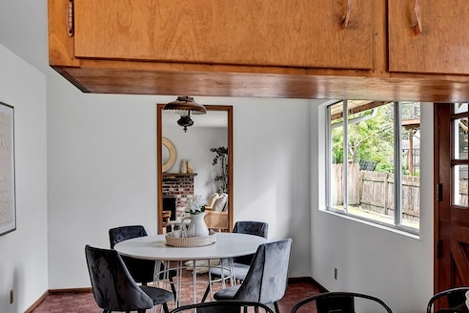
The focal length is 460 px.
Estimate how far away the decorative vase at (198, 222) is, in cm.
375.0
